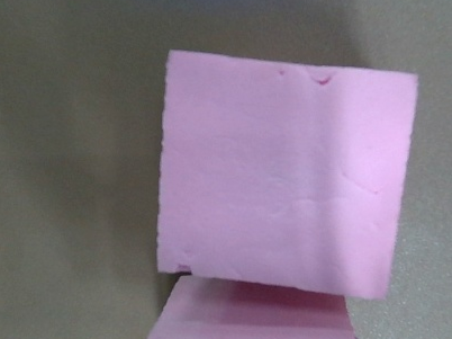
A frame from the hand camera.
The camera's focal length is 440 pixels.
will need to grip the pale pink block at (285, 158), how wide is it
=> roughly 6.3 centimeters
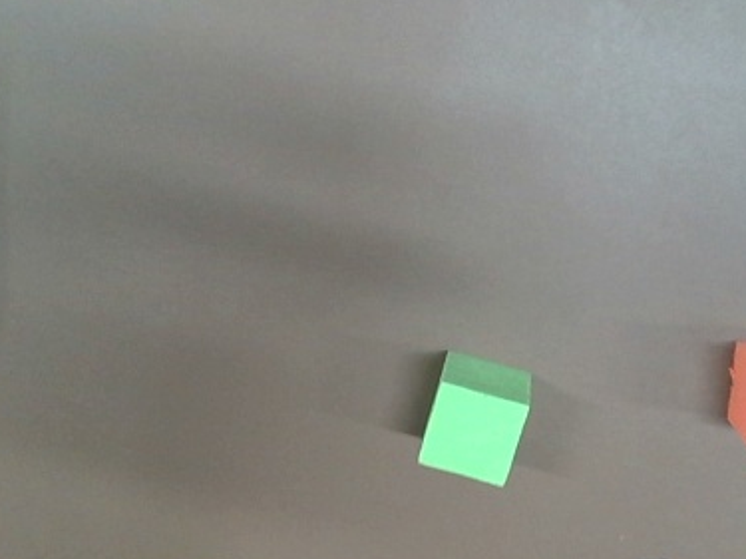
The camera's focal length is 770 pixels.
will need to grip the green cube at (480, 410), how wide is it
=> roughly 5.8 centimeters
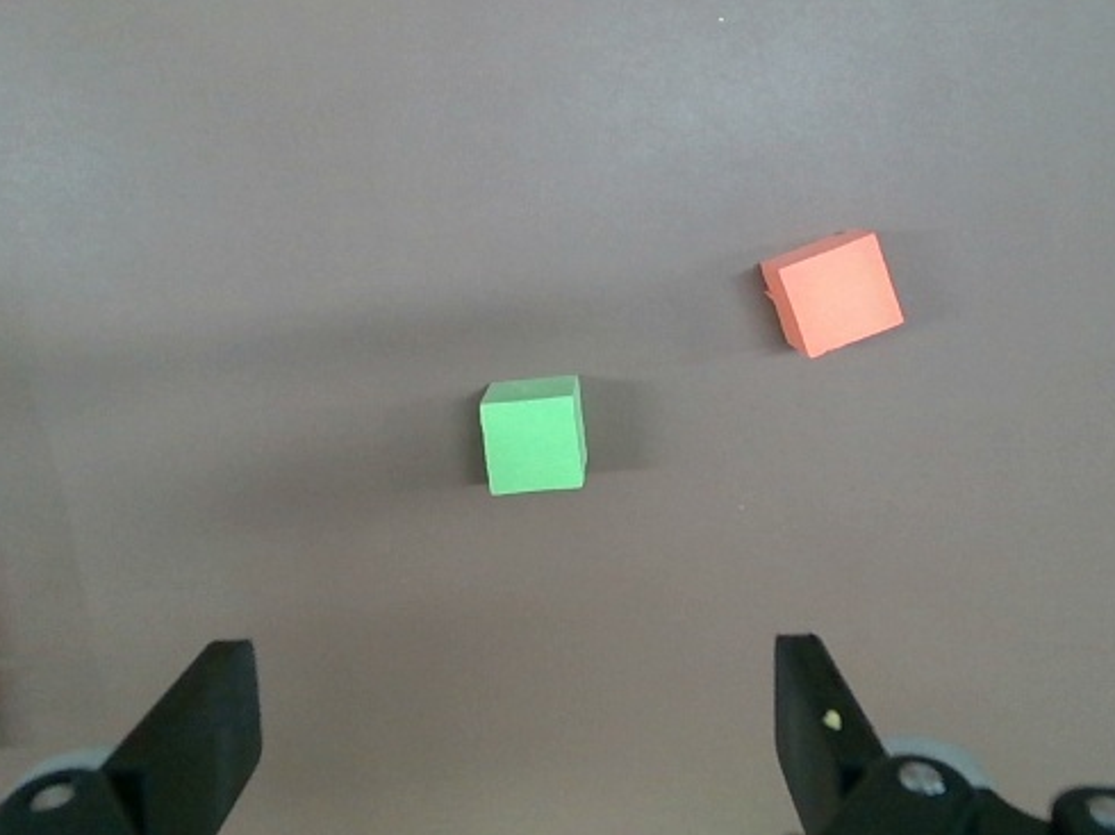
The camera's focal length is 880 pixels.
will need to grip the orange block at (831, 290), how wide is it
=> roughly 6.9 centimeters
